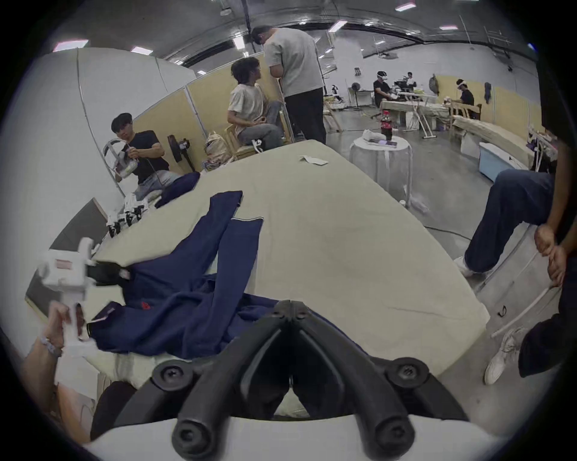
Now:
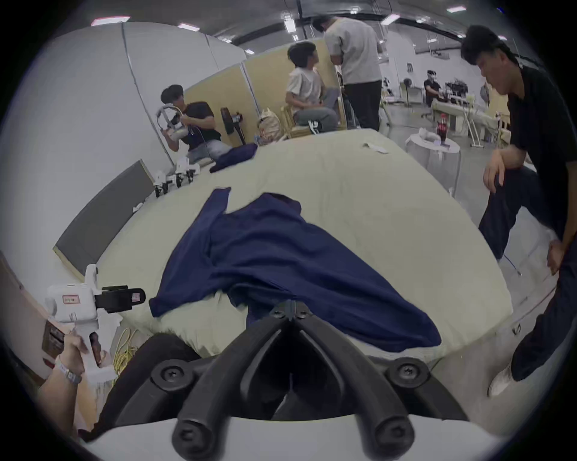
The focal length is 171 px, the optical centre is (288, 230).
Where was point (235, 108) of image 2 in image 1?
[182, 134]
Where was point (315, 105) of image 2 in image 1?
[258, 122]
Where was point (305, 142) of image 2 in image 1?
[245, 164]
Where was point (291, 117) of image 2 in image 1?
[236, 137]
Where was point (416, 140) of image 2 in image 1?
[360, 143]
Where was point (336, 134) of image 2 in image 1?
[277, 150]
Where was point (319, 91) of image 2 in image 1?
[262, 107]
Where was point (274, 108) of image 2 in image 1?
[219, 130]
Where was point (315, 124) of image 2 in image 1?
[258, 142]
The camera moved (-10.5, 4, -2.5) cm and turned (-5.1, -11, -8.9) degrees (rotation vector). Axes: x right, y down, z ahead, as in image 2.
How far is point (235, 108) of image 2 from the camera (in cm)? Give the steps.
In image 1: (182, 134)
Lens distortion: too large to triangulate
Depth by eye ~ 167.1 cm
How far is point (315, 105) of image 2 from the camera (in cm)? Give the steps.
In image 1: (258, 122)
Lens distortion: too large to triangulate
Depth by eye ~ 124.1 cm
